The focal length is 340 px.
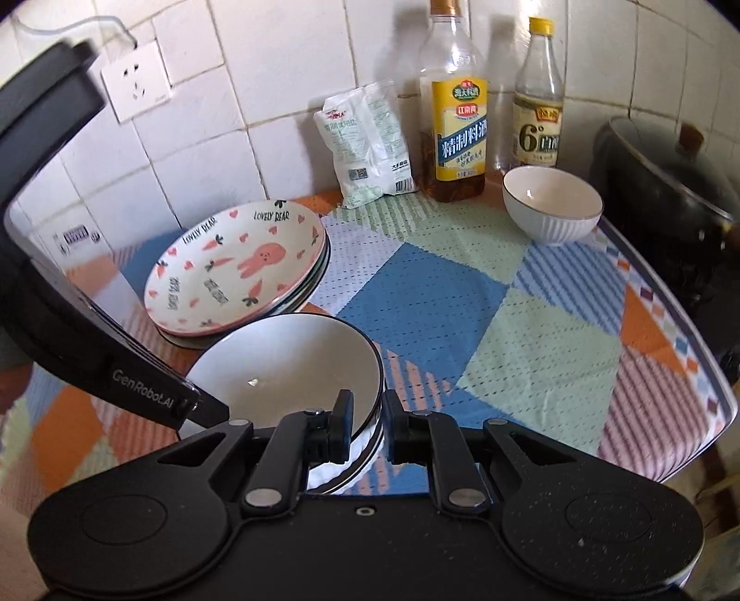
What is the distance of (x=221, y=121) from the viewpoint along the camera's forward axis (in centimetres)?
35.9

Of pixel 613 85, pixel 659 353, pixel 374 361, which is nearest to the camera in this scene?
pixel 374 361

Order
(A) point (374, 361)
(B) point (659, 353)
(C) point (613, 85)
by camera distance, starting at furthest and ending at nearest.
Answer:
1. (C) point (613, 85)
2. (B) point (659, 353)
3. (A) point (374, 361)

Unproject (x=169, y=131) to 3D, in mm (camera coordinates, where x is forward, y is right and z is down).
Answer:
(350, -256, -251)

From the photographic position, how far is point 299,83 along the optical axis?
0.340 m

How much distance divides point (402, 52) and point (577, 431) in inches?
17.09

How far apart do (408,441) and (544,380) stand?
0.196 metres

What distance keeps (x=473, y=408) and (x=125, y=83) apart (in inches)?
20.77

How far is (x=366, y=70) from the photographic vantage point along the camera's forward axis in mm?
336

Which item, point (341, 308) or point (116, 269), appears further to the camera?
point (116, 269)

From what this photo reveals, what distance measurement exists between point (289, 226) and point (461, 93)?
0.243 meters

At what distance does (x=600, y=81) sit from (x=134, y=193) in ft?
2.367

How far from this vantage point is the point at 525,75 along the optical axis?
1.007 feet

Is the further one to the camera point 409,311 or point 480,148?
point 480,148

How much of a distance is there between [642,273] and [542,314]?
0.164m

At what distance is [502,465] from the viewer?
71mm

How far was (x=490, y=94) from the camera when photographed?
36.5cm

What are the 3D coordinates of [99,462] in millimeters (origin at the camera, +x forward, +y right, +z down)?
(238, -254, 134)

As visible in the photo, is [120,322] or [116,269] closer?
[120,322]

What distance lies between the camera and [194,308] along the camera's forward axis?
31.2cm

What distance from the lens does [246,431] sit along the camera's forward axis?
0.085 m

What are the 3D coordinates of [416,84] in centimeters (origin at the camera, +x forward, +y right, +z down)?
(35.5, 6.6, -29.8)

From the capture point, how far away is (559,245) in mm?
338
